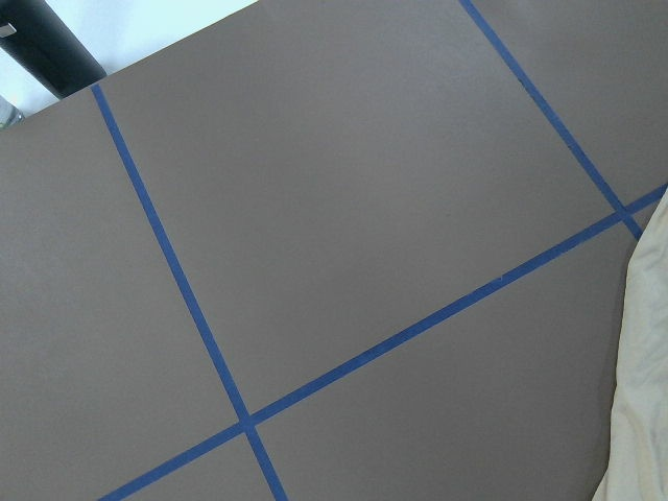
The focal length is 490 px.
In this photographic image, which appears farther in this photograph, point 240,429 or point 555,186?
point 555,186

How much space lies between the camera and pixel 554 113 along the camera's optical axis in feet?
1.600

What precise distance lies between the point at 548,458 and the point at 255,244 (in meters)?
0.324

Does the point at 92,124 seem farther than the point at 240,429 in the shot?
Yes

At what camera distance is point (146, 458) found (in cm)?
43.3

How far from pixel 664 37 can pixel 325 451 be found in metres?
0.535

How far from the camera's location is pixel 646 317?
16.87 inches

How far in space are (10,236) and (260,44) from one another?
32.8 centimetres

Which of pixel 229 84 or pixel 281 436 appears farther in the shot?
pixel 229 84

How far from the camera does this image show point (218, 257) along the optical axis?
18.66 inches

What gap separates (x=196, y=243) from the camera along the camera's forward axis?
47.9 centimetres

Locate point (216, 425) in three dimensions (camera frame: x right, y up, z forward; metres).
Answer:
(-0.106, -0.154, 0.436)

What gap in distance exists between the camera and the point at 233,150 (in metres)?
0.501

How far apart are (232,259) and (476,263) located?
0.233 metres

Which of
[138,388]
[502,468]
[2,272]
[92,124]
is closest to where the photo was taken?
[502,468]

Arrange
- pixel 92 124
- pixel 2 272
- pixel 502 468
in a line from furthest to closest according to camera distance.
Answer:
pixel 92 124, pixel 2 272, pixel 502 468

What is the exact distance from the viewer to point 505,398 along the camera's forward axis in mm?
426

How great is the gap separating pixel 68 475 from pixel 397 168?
1.368ft

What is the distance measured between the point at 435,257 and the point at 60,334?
1.205 ft

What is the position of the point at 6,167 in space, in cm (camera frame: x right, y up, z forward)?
(-34.8, 9.1, 51.3)

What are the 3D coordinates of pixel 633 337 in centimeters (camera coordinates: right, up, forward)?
(26.2, -7.4, 42.5)

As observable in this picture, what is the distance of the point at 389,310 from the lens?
451mm

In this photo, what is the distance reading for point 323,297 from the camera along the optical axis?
45.7 centimetres
